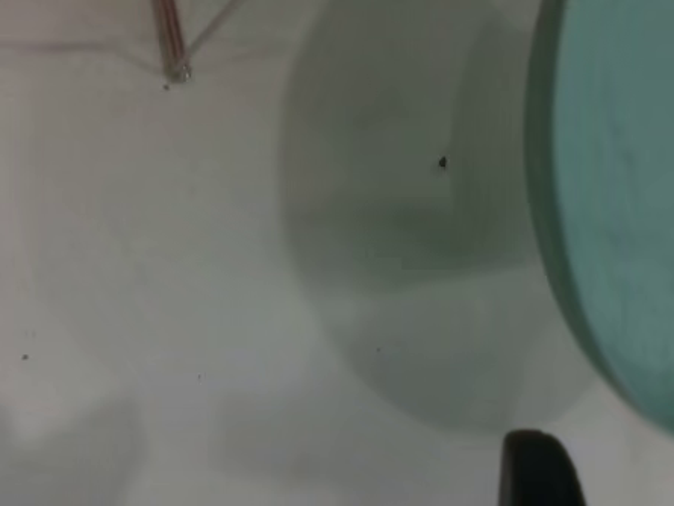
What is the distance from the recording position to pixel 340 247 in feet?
0.944

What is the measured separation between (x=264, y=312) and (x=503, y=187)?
10.1 cm

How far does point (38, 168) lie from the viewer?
25.1 centimetres

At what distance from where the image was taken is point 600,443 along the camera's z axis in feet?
1.071

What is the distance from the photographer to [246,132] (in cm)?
27.8

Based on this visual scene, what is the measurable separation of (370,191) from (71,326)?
0.101 meters

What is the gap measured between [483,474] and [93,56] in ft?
0.577

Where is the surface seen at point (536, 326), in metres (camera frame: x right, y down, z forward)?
(0.069, 0.026, 0.320)

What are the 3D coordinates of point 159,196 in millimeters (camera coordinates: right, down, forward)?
(-50, -16, 263)

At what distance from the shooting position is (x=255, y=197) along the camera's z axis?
276 mm

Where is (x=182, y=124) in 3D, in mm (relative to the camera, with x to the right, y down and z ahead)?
(-44, -37, 269)

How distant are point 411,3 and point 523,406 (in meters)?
0.141

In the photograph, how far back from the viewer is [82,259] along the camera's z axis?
252mm

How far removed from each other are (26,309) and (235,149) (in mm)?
75

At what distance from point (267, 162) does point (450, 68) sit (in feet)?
0.257

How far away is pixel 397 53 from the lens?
1.006ft

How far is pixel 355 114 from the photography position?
29.6cm

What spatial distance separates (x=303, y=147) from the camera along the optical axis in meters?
0.286
